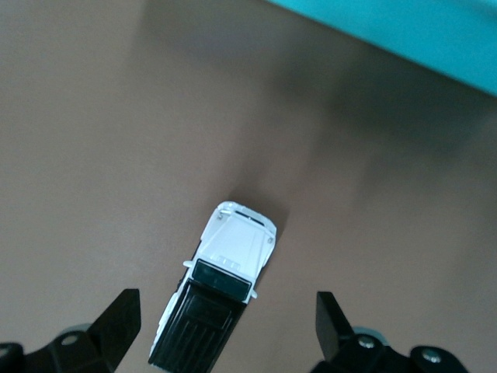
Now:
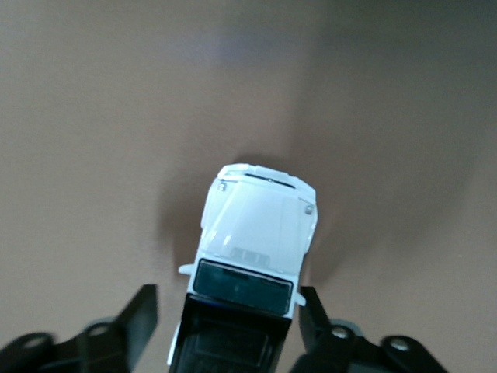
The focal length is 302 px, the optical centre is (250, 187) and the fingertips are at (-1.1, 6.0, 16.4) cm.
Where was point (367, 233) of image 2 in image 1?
[304, 259]
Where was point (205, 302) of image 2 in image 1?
[198, 285]
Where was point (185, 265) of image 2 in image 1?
[187, 260]
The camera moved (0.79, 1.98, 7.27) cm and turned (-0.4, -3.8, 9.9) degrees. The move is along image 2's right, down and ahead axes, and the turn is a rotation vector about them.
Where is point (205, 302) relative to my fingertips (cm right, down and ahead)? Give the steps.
Same point in image 1: (198, 285)
Lens distortion: small
With the camera's turn undone = (198, 285) rotated by (0.4, 3.8, -9.9) degrees = (236, 288)
Parallax in x = 236 - 205 = 31 px
Pixels from centre = 236 - 250 = -14 px
Depth = (focal length * move right - pixels from centre * move ahead) / parallax = (302 * 0.79 - (-14) * 7.27) / 31 = (238.58 - (-101.78)) / 31 = 340.36 / 31 = 11.0 cm
Right of the camera = (x - centre x) * depth / focal length = (205 - 250) * 11.0 / 302 = -1.6 cm
Down from the camera = (y - centre y) * depth / focal length = (302 - 187) * 11.0 / 302 = 4.2 cm
From the fingertips = (right, down, depth) - fingertips = (-1.6, 4.2, 11.0) - (-1.1, 6.0, 16.4) = (-0.5, -1.8, -5.4) cm
Between the fingers? no
